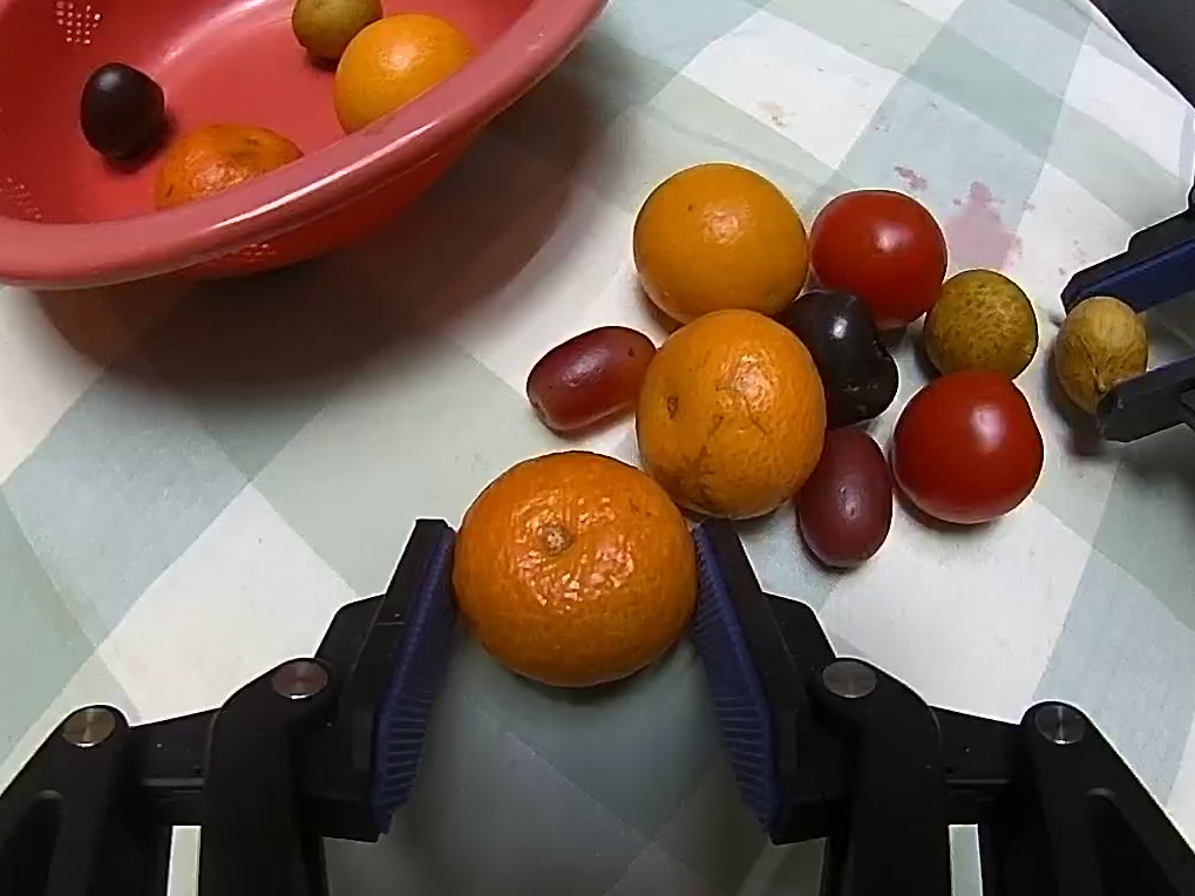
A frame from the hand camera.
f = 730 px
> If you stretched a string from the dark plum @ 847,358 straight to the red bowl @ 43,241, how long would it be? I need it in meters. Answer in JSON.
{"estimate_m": 0.15}
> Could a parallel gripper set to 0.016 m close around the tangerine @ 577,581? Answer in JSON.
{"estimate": false}
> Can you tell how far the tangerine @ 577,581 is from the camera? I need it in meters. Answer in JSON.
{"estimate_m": 0.10}
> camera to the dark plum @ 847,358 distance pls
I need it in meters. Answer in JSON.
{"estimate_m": 0.13}
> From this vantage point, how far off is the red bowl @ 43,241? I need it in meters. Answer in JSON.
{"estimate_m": 0.10}
